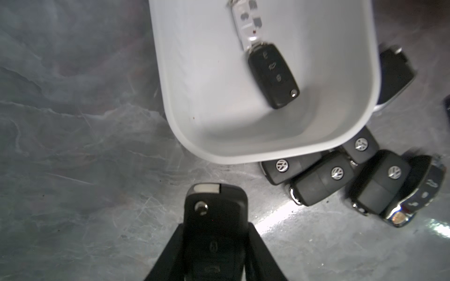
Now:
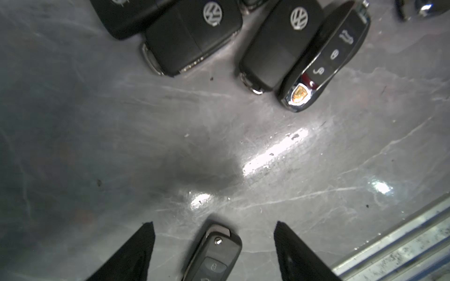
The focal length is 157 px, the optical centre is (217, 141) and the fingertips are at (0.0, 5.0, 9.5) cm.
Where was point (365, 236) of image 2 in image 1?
out of view
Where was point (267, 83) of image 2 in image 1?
[373, 210]
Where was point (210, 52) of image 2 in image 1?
[333, 192]
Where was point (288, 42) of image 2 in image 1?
[387, 186]
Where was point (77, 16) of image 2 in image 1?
[245, 169]
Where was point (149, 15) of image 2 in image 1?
[297, 174]
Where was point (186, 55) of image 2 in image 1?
[319, 195]
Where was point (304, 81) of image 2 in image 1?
[402, 210]
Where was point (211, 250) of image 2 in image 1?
out of view
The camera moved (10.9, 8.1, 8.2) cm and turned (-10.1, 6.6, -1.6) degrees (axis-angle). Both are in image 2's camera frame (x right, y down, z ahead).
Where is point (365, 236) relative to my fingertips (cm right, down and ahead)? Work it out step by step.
Same point in image 1: out of view, so can't triangulate
Depth ≈ 15.6 cm
Right of the camera ≈ 14.7 cm
Down from the camera ≈ 8.9 cm
Offset = (right, down, depth) - fingertips = (14.7, 8.9, 15.6) - (0.0, 5.0, 9.5) = (14.7, 3.9, 6.1) cm
Is that point where the fingertips would close? no
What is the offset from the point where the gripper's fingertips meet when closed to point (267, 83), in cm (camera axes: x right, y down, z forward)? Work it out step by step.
Same point in image 1: (373, 210)
Lens distortion: small, but non-square pixels can throw off triangulation
Depth ≈ 10.9 cm
Right of the camera ≈ 3.5 cm
Down from the camera ≈ -3.8 cm
Offset = (right, down, depth) - fingertips = (3.5, -3.8, 10.9) - (0.0, 5.0, 9.5) = (3.5, -8.8, 1.4) cm
Is that point where the fingertips would close? no
